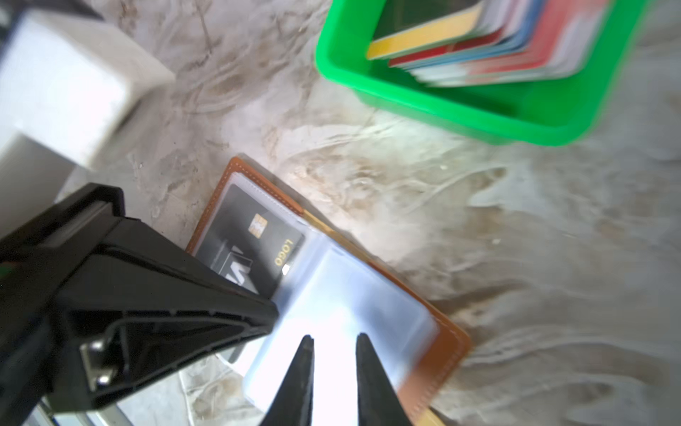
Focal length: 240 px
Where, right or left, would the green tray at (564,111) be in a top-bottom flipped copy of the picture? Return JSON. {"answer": "right"}
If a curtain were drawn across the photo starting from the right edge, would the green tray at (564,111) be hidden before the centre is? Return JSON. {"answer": "yes"}
